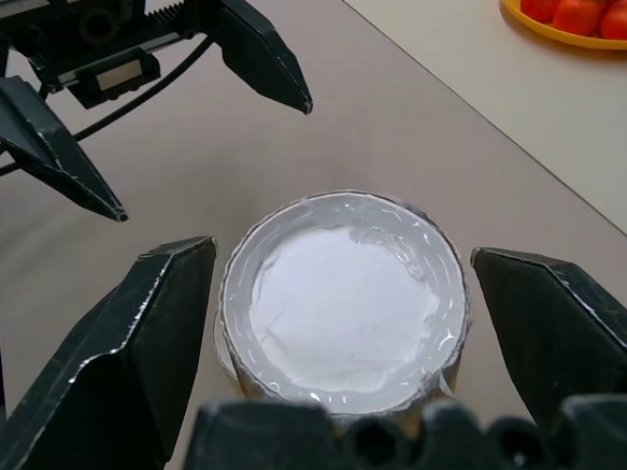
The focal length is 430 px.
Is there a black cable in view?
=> Yes, a black cable runs out by the dark gripper at the upper left.
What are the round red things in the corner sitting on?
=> The red things are on a yellow plate or shallow dish.
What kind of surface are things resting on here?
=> A plain, smooth, light-coloured surface
Which sits in front relative to the camera, pixel (26, 239) or pixel (296, 283)? Format: JSON
=> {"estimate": "pixel (296, 283)"}
Say the depth of pixel (550, 286). I need it in cm. A rough figure will do. Format: JSON
=> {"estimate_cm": 7}
Estimate the camera's range to the point at (344, 298). I need it in cm. A rough figure will do. Format: JSON
=> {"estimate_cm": 9}
Can you tell how much farther the camera is from pixel (12, 321) than from pixel (554, 296) (cm)? A rough figure will do. Format: JSON
=> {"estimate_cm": 20}
